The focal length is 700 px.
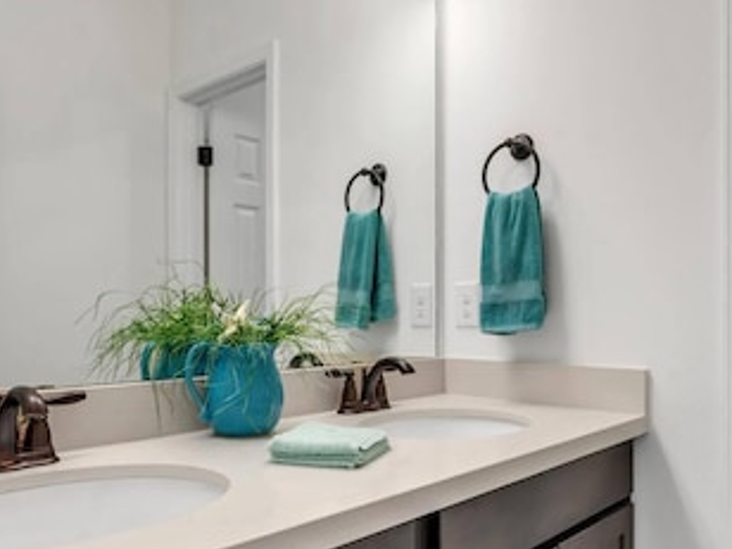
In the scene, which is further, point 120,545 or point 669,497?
point 669,497

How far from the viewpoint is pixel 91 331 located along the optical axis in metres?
1.27

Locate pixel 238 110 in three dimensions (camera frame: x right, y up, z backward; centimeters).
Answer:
(-26, 34, -151)

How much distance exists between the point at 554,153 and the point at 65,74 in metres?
1.06

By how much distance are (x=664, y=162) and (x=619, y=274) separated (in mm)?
263

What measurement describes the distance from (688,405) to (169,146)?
3.85ft

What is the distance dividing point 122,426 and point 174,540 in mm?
599

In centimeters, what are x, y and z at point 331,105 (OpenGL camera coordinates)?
(-7, 41, -174)

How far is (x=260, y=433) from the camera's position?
4.19ft

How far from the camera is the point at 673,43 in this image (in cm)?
146

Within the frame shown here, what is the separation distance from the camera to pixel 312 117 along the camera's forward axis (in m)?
1.69

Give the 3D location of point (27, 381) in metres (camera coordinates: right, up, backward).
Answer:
(-0.54, -0.18, -1.19)

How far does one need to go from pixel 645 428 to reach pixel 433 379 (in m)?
0.59

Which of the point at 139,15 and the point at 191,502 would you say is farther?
the point at 139,15

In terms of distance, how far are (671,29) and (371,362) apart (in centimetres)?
103

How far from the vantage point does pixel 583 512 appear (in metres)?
1.32

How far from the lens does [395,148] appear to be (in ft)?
6.09

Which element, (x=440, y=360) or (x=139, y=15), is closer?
(x=139, y=15)

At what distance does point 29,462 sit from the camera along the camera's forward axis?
42.0 inches

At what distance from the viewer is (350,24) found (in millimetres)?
1791

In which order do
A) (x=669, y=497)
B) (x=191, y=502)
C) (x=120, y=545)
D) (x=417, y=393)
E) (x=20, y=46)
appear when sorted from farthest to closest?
(x=417, y=393) → (x=669, y=497) → (x=20, y=46) → (x=191, y=502) → (x=120, y=545)

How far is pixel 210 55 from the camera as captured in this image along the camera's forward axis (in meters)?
1.44

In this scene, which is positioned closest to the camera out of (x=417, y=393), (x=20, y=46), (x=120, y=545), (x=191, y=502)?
(x=120, y=545)
